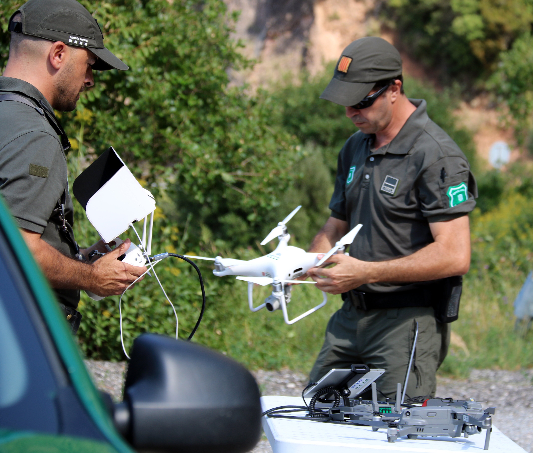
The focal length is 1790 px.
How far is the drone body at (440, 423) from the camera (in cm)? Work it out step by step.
Endpoints: (400, 415), (491, 428)
Real span ≈ 21.3 cm
Span in pixels = sqrt((491 - 400)^2 + (428 - 415)^2) = 92 px
Depth = focal length * real span / span in pixels = 1790 * 21.3 / 92 = 414.4 cm
